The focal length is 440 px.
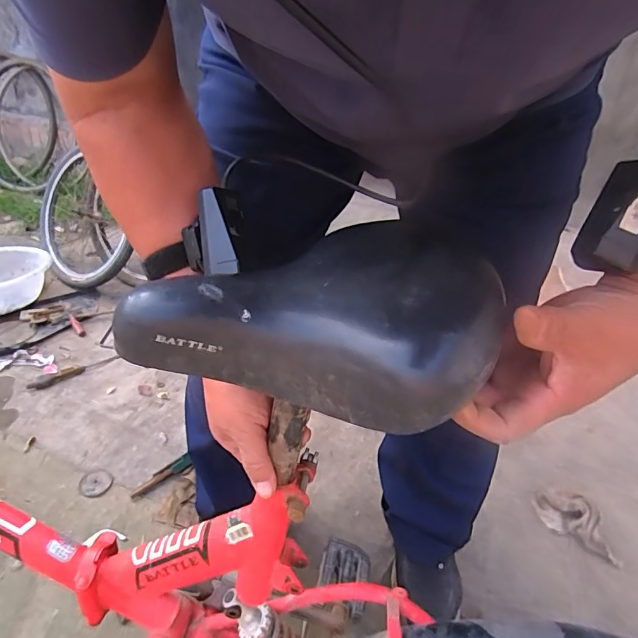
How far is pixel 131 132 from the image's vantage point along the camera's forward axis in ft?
0.982

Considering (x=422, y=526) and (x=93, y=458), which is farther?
(x=93, y=458)

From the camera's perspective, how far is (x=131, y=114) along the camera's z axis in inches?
11.70

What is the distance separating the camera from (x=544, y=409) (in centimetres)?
28.1

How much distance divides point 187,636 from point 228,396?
372 mm

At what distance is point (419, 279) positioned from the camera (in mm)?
257

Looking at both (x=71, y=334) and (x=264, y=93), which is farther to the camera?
(x=71, y=334)

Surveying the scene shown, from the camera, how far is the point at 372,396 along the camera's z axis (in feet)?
0.793

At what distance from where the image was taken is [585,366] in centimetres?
27.4

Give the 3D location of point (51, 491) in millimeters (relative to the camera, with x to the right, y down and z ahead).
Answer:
(-485, 312, 767)

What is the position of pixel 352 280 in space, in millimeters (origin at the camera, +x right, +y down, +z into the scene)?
(19, -24, 268)

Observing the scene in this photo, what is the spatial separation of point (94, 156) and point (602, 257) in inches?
13.53

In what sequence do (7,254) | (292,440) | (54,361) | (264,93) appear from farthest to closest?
(7,254)
(54,361)
(264,93)
(292,440)

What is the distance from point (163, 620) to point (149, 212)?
45.8cm

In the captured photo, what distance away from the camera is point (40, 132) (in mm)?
2012

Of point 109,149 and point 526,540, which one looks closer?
point 109,149

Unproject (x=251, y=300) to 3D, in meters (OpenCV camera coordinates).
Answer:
(-0.042, -0.011, 0.265)

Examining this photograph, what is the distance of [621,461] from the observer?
1.017 m

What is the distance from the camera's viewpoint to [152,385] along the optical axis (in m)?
1.022

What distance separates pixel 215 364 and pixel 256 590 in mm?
305

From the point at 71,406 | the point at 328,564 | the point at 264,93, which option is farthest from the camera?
the point at 71,406

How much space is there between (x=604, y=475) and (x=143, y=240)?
105.0 centimetres

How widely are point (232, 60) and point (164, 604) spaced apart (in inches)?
23.17
